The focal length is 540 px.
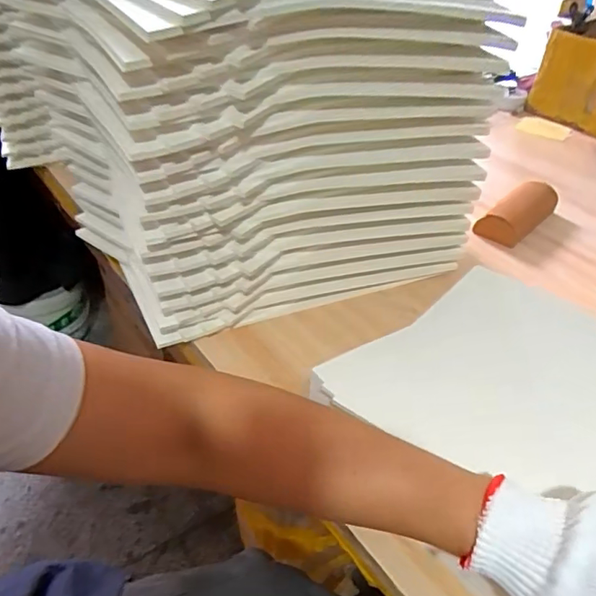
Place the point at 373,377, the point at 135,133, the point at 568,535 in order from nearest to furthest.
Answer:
1. the point at 568,535
2. the point at 135,133
3. the point at 373,377

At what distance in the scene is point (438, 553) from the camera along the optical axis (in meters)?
0.37

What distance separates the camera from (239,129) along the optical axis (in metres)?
0.44

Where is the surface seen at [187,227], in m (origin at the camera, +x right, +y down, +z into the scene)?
(-0.096, -0.059, 0.481)

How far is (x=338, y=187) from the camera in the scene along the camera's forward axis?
0.54m

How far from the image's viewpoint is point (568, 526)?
27.8cm

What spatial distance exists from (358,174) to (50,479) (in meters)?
1.26

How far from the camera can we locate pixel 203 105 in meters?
0.42

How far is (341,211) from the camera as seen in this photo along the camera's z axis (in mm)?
561

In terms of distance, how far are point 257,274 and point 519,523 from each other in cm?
34.4

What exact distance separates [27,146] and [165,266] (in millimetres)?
505

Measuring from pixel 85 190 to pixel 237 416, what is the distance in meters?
0.42

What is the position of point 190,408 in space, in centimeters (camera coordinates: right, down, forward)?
(-6.5, 6.7, 31.8)

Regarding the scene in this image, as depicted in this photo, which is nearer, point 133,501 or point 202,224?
point 202,224

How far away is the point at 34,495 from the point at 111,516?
0.20 m

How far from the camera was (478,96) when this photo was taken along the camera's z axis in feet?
1.83

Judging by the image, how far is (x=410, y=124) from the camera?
0.54 m

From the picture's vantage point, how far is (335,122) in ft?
1.62

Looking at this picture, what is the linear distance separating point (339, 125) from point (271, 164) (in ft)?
0.24

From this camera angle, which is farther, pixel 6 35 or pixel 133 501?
pixel 133 501

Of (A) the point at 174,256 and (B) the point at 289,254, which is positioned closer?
(A) the point at 174,256

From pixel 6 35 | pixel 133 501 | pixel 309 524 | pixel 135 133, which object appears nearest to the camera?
pixel 135 133

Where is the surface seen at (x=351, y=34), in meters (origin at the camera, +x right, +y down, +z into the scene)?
(0.042, -0.202, 0.450)
